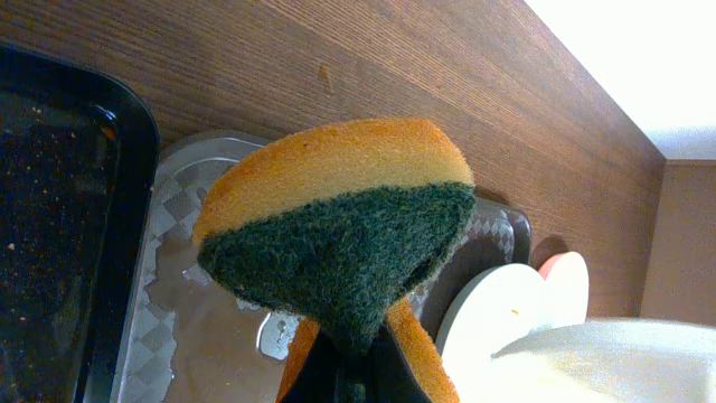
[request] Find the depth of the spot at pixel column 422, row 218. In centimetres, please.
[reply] 7.4 cm
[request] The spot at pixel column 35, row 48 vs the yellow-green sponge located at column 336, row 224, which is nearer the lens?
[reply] the yellow-green sponge located at column 336, row 224
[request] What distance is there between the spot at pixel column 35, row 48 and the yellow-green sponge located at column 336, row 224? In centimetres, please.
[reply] 17.1 cm
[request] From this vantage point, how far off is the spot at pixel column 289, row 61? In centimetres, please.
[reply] 22.7 cm
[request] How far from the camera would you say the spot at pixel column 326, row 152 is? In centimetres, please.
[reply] 7.5 cm
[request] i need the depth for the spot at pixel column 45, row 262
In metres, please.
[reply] 0.159 m
